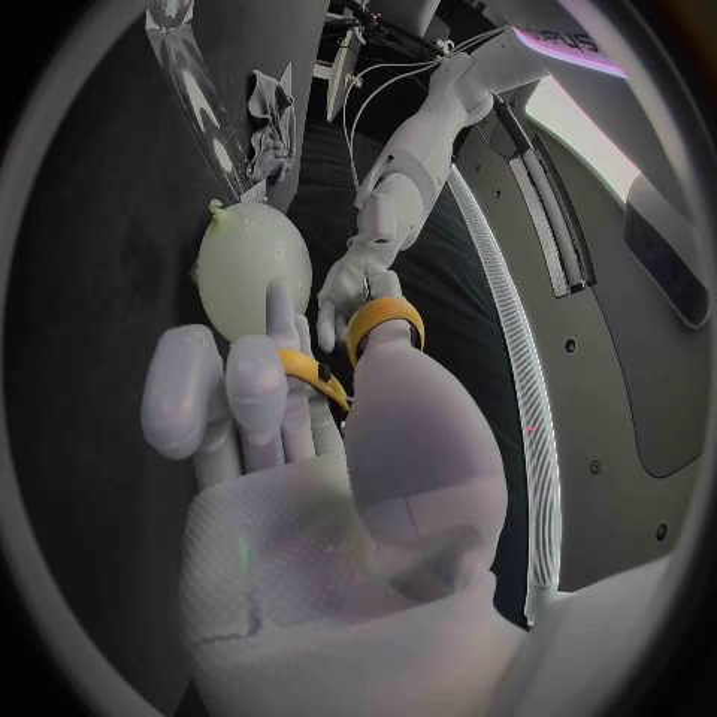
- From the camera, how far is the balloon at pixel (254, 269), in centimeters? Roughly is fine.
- 19 centimeters.
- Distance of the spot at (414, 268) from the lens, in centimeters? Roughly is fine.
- 121 centimeters.
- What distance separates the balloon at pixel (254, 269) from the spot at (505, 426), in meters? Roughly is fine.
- 1.51 meters.
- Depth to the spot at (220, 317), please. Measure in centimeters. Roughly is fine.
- 21 centimeters.
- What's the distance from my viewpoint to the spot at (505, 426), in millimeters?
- 1092 millimeters.
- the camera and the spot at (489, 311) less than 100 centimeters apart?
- No.
